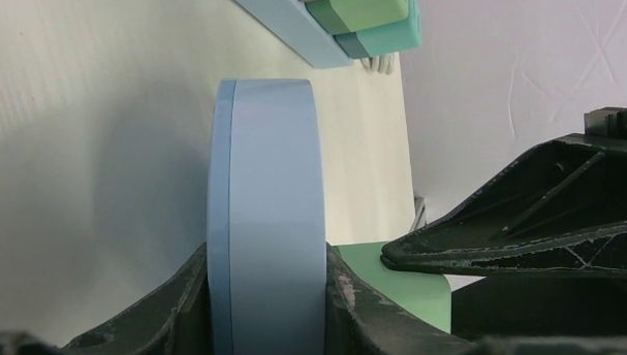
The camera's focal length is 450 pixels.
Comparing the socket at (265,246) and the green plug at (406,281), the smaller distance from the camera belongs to the socket.
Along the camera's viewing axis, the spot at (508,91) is 65.3 centimetres out.
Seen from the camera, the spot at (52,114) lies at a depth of 12.2 centimetres.
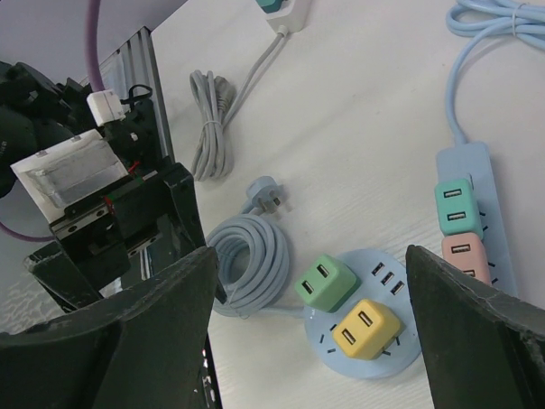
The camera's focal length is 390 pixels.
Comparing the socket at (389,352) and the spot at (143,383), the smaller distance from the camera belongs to the spot at (143,383).
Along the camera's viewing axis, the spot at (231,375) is 40.5 centimetres out.
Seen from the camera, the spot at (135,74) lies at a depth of 74.3 centimetres.
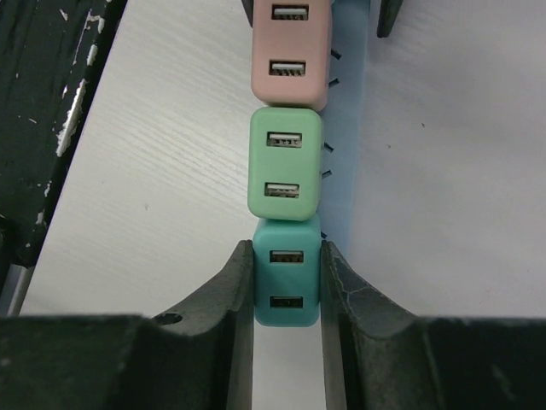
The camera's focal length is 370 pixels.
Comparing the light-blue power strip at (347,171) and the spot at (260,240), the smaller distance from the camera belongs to the spot at (260,240).
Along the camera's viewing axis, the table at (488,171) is 18.9 centimetres out.
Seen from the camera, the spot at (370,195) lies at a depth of 20.0 centimetres.
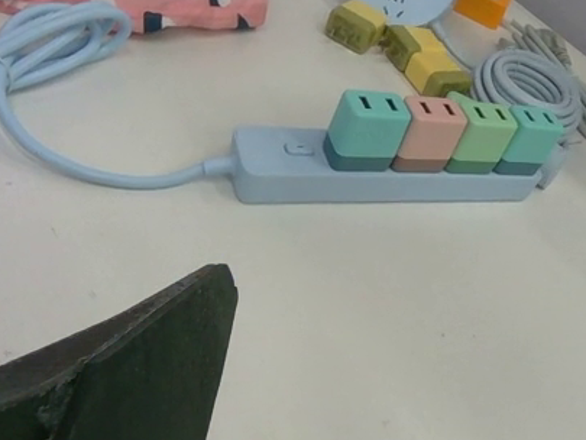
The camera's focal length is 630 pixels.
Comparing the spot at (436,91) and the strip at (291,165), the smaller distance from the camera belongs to the strip at (291,165).
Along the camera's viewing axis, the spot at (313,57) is 52.6 centimetres out.
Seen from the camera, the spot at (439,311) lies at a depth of 36.7 centimetres.
